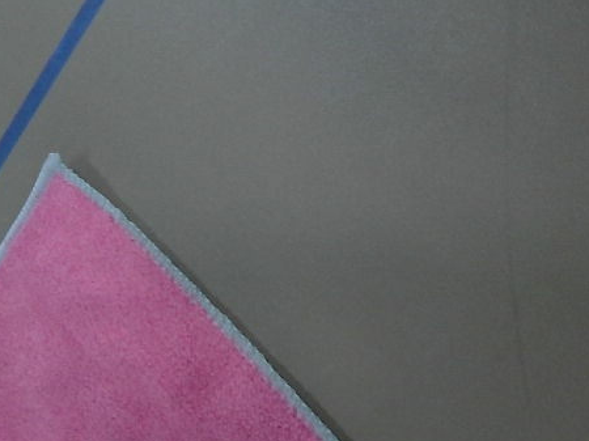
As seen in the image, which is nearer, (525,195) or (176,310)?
(525,195)

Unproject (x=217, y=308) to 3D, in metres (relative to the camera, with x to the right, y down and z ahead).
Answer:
(-0.029, 0.034, 0.230)

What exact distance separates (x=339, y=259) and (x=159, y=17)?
13.0cm

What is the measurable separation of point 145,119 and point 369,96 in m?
0.096

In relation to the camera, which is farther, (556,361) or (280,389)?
(280,389)

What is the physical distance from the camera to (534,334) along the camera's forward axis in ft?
0.625

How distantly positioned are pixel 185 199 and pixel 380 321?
0.091 meters

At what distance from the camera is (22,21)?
11.15 inches

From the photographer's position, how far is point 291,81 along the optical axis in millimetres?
229

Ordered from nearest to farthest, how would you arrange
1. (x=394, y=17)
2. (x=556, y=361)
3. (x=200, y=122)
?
(x=556, y=361) < (x=394, y=17) < (x=200, y=122)

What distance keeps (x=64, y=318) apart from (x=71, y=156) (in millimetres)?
71

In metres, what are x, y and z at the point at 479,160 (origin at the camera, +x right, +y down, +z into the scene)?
(0.061, -0.020, 0.201)

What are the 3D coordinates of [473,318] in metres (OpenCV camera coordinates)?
(0.058, 0.032, 0.197)

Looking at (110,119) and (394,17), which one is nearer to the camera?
(394,17)

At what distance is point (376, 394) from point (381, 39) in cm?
12.5

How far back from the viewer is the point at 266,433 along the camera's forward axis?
216 millimetres

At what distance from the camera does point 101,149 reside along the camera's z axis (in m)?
0.259

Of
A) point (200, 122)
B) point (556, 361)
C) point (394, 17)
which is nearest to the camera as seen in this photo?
point (556, 361)

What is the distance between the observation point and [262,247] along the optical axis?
0.743 feet

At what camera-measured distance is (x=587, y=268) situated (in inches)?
7.35

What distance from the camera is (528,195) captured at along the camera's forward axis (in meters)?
0.195

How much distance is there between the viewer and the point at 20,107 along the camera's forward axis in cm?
27.8
